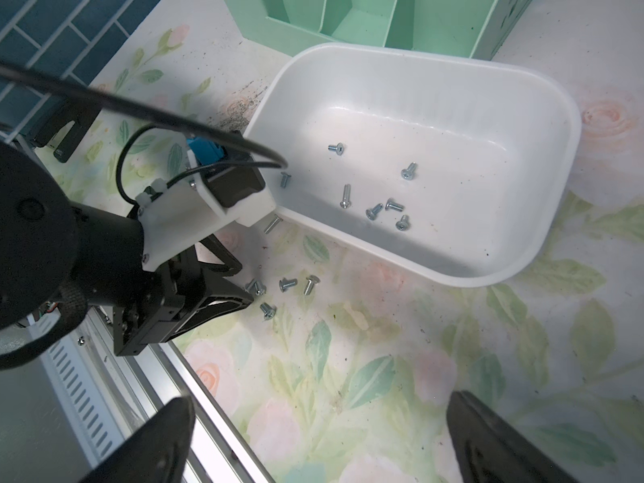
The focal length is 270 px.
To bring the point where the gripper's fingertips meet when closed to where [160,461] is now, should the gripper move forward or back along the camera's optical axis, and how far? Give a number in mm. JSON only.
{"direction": "back", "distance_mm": 21}

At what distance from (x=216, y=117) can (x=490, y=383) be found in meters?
0.41

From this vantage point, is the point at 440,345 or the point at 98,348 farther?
the point at 98,348

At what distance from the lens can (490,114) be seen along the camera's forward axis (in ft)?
0.80

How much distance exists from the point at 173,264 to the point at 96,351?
0.23 meters

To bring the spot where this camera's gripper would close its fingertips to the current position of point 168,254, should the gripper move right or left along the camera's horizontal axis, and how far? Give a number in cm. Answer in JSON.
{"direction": "left", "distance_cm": 9.6}

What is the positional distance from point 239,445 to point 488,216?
29.5 centimetres

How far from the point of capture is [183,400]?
0.09 metres

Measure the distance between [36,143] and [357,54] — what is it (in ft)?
1.84

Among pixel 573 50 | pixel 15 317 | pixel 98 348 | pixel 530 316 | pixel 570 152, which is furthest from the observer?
pixel 98 348

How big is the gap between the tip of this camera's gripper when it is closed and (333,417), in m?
0.16

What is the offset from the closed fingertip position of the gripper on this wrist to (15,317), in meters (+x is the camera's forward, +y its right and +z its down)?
(0.018, -0.130, -0.022)

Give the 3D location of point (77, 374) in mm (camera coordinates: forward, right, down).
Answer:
(303, -286, 146)

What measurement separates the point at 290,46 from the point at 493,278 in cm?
34.4

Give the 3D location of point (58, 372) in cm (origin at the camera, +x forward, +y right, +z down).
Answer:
(31.0, -31.8, 14.6)

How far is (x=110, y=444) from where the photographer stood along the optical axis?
0.878ft

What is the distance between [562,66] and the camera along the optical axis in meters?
0.27

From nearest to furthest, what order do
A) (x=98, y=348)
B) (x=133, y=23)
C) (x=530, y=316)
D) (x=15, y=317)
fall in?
(x=15, y=317), (x=530, y=316), (x=98, y=348), (x=133, y=23)

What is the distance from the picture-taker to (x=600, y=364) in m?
0.20

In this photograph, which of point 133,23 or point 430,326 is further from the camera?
point 133,23

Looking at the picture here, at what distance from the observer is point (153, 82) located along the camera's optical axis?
0.43 m

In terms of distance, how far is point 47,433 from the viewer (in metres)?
0.29

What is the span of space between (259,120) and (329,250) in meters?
0.14

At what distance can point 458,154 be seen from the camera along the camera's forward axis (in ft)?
0.88

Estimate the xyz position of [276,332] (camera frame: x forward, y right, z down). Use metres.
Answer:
(0.263, -0.045, 0.084)

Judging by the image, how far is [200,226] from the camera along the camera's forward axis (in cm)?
16.7

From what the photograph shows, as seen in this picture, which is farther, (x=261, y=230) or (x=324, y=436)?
(x=261, y=230)
